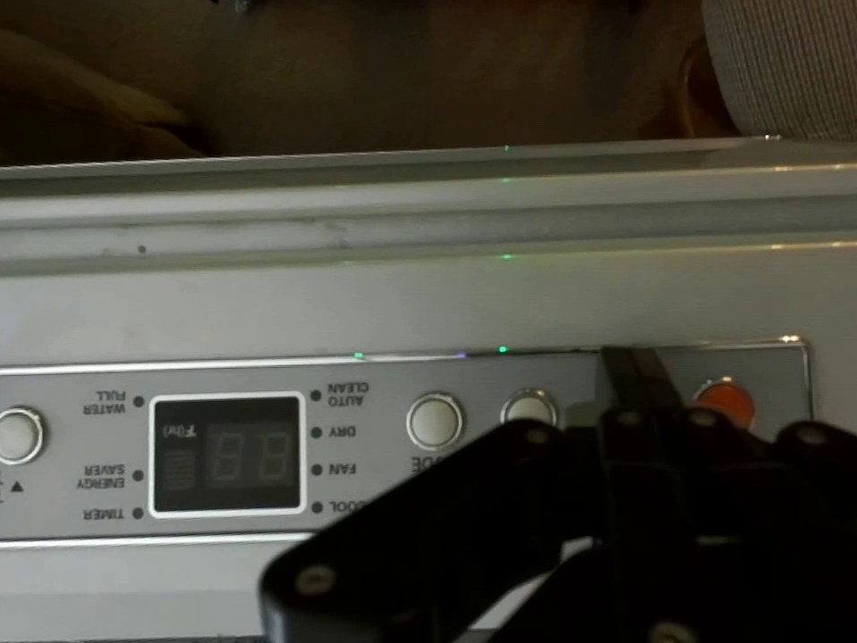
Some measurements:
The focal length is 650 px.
Please work out how wide the dark display at pixel x=225, y=445 is. In millimeters, please. Answer in a sentence. -> My estimate is 40 millimeters.
Could you estimate how far the dark display at pixel x=225, y=445 is from the camera in millimeters? Answer in a sentence. -> It's 179 millimeters away.
